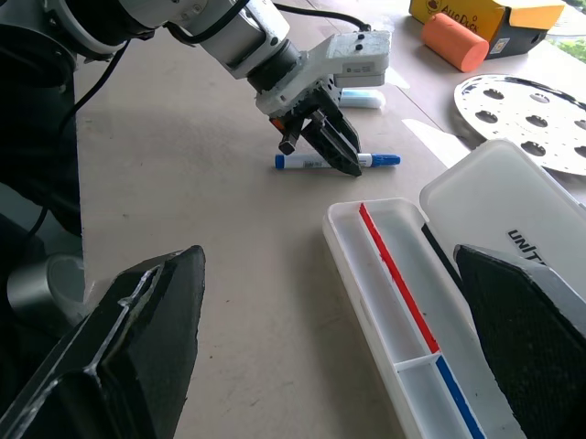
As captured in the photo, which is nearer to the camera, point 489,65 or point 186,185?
point 186,185

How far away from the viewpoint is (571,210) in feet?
0.784

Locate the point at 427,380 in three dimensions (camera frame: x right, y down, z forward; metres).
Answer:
(0.085, 0.100, 0.223)

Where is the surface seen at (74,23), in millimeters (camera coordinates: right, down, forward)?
(-151, -139, 250)

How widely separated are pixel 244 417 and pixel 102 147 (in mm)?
274

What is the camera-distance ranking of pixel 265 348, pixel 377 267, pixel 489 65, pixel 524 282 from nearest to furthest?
1. pixel 524 282
2. pixel 265 348
3. pixel 377 267
4. pixel 489 65

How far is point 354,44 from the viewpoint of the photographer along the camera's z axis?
27.2cm

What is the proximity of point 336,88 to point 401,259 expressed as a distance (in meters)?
0.155

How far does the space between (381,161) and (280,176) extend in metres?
0.101

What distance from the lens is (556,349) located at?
0.209 feet

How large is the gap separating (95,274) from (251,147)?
0.602 ft

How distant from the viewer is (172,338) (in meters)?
0.074

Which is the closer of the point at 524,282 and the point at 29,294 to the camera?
the point at 524,282

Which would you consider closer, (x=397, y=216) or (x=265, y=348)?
(x=265, y=348)

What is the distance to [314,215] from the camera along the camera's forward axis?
1.020 ft

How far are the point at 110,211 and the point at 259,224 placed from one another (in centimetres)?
12.1

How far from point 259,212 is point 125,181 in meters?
0.122

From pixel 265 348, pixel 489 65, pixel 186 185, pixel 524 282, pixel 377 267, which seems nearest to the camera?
pixel 524 282

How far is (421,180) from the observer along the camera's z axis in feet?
1.154

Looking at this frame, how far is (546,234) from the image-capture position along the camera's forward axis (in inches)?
9.59

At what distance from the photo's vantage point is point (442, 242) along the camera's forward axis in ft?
0.950

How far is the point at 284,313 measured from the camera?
249mm

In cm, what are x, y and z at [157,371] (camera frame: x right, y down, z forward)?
(-2.5, 2.8, 6.7)
